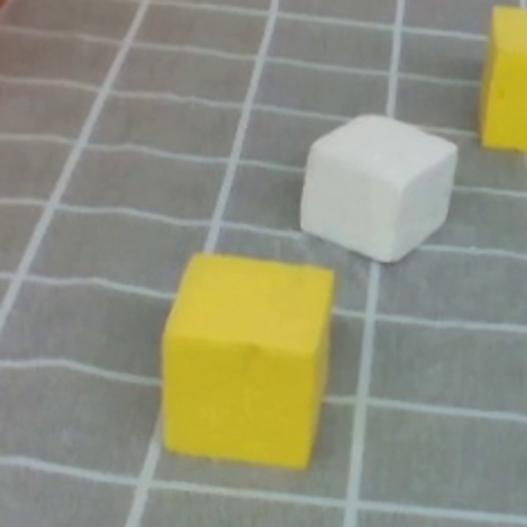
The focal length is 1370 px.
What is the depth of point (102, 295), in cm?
38.0
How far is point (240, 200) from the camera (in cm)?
42.7
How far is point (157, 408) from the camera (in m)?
0.35
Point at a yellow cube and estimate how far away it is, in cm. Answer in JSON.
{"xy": [247, 331], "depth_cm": 31.5}
